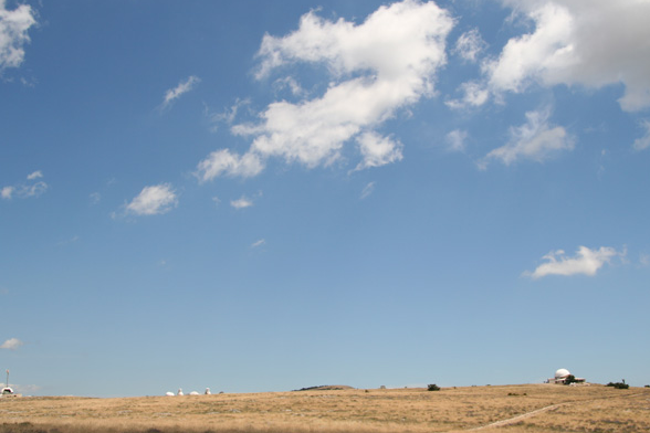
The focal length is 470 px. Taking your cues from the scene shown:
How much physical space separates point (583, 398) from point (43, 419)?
6606 cm

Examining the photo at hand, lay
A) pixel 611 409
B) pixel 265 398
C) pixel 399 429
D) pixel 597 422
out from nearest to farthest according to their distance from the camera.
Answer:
pixel 399 429
pixel 597 422
pixel 611 409
pixel 265 398

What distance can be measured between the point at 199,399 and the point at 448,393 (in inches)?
1565

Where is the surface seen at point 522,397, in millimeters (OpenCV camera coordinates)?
(28890, 26531, 68084)

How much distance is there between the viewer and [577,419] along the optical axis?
44.2 metres

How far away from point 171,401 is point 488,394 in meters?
48.0

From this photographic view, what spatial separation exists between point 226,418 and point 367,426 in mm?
14370

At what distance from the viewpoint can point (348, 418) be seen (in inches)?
1799

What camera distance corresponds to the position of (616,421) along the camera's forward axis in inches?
1645

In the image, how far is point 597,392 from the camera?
241 feet

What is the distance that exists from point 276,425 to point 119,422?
11.2 meters

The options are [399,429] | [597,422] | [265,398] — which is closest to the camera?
[399,429]

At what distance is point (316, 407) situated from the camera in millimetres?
56040

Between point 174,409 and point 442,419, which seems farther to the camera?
point 174,409

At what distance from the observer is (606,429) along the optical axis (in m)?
37.7

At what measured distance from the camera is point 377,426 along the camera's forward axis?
1390 inches

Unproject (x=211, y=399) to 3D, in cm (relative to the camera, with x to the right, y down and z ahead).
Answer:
(-1668, 2717, 6992)

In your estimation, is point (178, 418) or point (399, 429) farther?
point (178, 418)

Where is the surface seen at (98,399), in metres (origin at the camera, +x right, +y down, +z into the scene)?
(-36.08, 29.40, 76.06)

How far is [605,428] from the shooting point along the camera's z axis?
38402 millimetres

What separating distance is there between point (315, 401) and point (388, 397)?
13.4 m

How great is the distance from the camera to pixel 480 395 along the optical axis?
71835 mm
